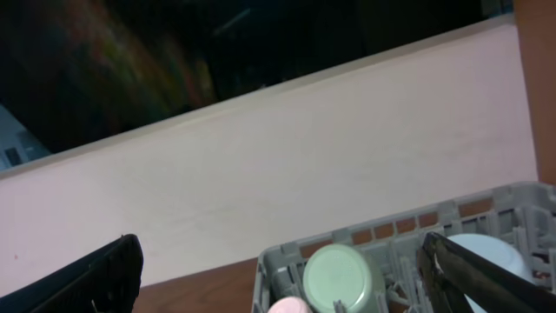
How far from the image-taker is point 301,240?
50.7 cm

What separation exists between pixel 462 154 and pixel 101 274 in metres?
0.735

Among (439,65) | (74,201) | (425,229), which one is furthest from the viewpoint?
(74,201)

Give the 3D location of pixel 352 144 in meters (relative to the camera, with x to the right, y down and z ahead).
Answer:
(0.173, -0.024, 0.637)

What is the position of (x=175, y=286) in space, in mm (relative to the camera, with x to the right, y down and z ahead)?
(-241, 315, 674)

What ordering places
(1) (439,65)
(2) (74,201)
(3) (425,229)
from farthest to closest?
(2) (74,201)
(1) (439,65)
(3) (425,229)

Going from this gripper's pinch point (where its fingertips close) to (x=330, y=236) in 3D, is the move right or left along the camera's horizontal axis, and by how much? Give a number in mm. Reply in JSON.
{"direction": "right", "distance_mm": 98}

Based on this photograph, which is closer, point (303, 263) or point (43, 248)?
point (303, 263)

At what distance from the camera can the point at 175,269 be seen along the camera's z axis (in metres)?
0.708

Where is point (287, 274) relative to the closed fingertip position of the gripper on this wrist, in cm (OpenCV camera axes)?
(2.1, 18.0, 41.4)

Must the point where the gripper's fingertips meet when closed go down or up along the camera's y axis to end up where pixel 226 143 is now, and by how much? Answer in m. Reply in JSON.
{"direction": "up", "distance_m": 0.063}

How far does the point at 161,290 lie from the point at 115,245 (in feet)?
2.290

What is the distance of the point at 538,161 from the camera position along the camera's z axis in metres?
0.632

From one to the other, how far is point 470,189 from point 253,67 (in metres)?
0.574

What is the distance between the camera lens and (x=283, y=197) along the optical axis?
2.178 ft

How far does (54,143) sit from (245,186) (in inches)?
18.40

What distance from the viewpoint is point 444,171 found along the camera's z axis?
644 millimetres

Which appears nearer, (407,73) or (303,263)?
(303,263)

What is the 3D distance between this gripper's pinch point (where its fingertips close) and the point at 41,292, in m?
0.061

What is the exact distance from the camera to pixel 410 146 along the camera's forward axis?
635 mm

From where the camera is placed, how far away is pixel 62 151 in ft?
2.185

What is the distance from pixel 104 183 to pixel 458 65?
0.846 m

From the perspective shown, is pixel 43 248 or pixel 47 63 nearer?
pixel 47 63

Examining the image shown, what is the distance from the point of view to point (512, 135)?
62.6 centimetres

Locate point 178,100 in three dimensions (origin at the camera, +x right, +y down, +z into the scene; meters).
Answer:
(-0.220, -0.125, 0.639)

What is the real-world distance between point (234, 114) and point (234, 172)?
13.4cm

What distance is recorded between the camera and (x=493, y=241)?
366 millimetres
